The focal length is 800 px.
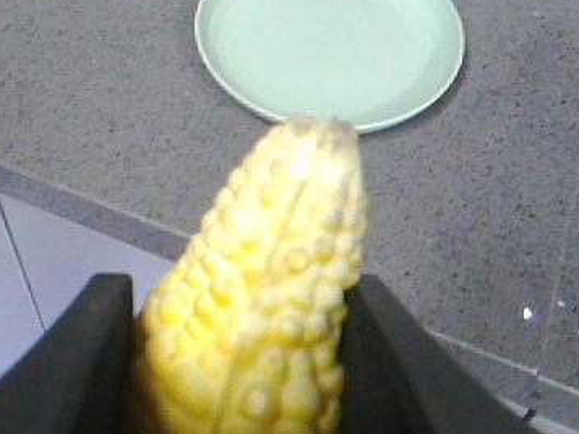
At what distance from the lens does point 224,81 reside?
0.55m

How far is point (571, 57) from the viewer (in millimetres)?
625

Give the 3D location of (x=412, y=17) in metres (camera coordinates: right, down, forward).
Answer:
(0.097, -0.157, 0.623)

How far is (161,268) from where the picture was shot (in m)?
0.57

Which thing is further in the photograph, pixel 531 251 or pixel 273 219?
pixel 531 251

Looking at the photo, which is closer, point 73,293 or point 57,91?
point 57,91

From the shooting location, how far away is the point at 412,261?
0.52 metres

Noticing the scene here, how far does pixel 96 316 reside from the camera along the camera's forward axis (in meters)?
0.10

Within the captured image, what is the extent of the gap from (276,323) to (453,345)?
1.320ft

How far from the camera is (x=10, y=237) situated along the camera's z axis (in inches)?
25.18

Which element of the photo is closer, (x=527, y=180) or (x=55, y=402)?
(x=55, y=402)

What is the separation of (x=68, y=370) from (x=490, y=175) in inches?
19.62

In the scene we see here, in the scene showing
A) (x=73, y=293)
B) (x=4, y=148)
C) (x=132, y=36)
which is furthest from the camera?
(x=73, y=293)

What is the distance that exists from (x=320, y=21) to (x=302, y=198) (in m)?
0.53

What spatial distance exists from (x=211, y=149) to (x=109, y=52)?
0.398 ft

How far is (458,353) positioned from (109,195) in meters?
0.24

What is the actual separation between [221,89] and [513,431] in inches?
20.33

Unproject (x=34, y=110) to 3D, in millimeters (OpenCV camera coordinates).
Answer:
(-181, -75, 557)

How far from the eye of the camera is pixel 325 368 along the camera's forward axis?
107 millimetres

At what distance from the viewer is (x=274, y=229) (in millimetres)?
111

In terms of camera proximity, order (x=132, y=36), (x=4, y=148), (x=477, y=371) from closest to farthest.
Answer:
(x=477, y=371) < (x=4, y=148) < (x=132, y=36)

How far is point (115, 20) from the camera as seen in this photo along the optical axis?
612 millimetres

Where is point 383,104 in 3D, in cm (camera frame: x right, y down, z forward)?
(6.7, -8.1, 57.4)
